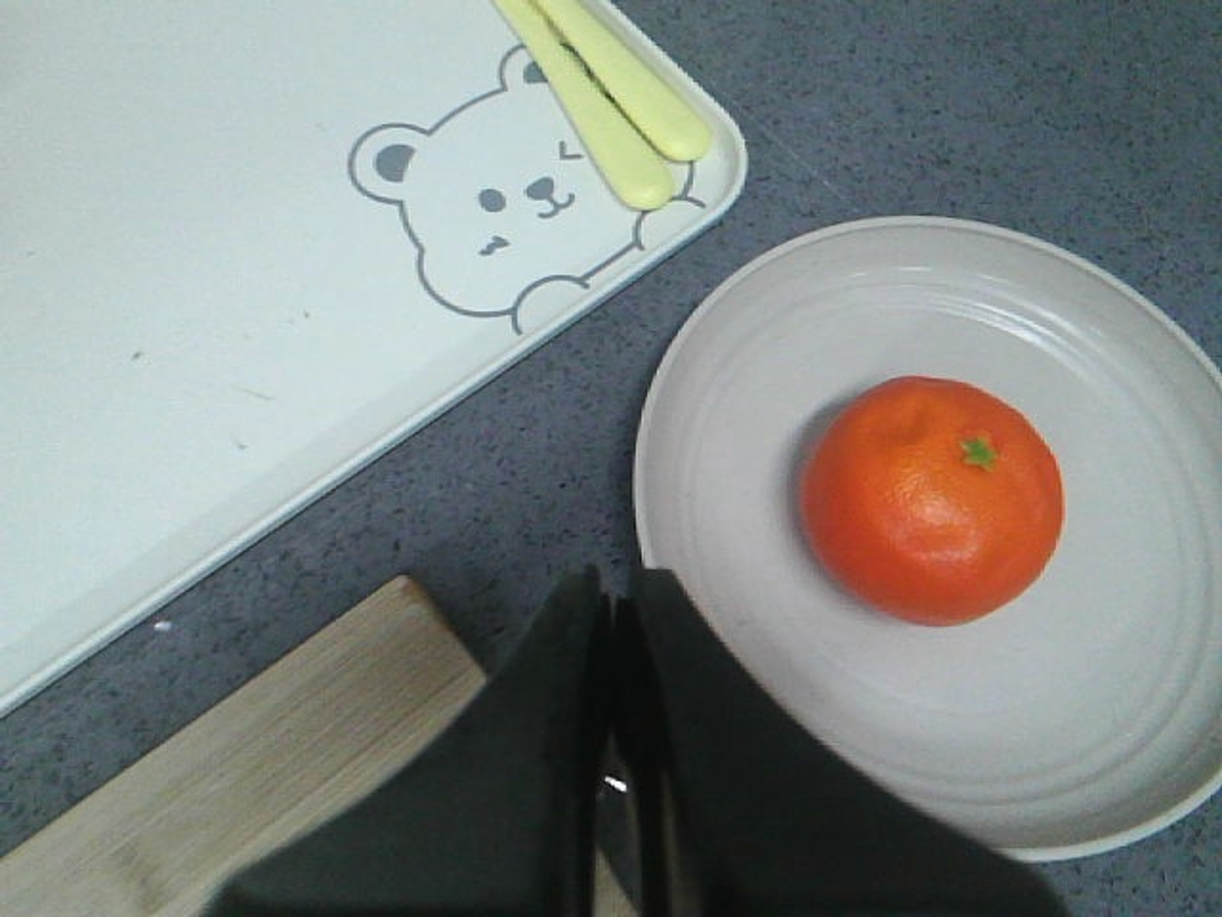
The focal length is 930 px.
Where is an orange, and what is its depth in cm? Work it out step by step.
Pixel: (930, 497)
Opposite edges: (867, 600), (999, 402)
Apparent size = √((999 − 867)² + (600 − 402)²) = 238 px
Physical size ≈ 6.6 cm
Distance = focal length × physical size / apparent size = 930 × 6.6 / 238 = 25.8 cm
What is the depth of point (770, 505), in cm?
30.1
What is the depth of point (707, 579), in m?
0.289
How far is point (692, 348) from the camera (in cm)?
29.5
